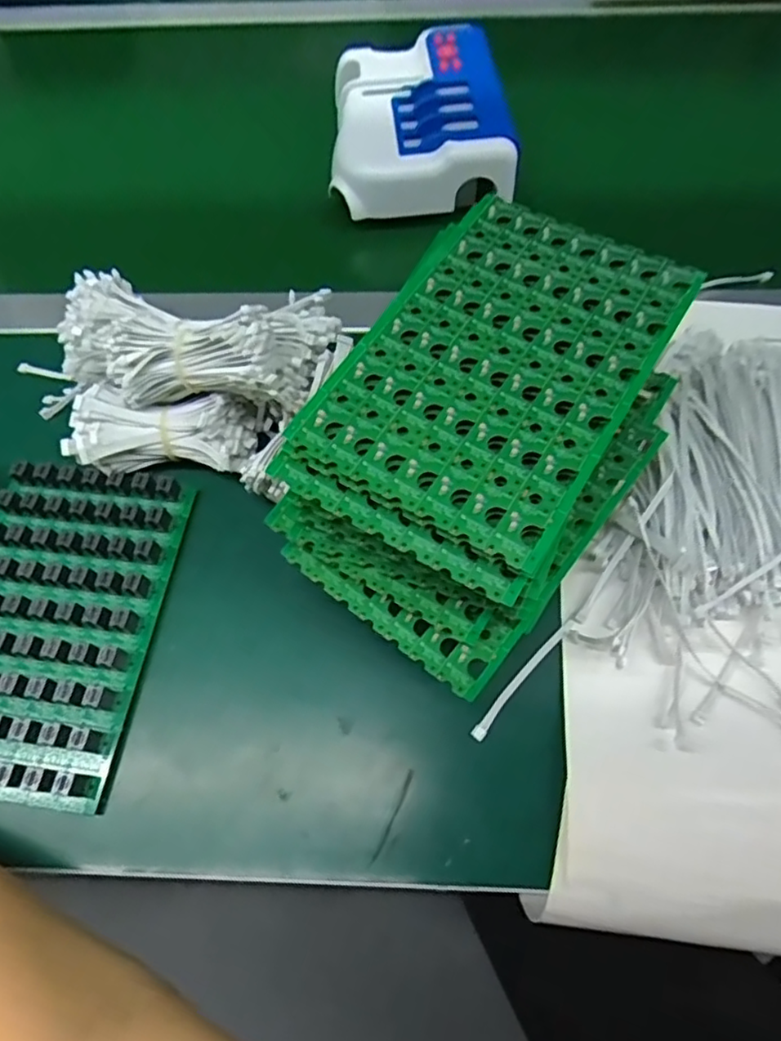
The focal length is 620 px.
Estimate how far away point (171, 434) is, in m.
0.368
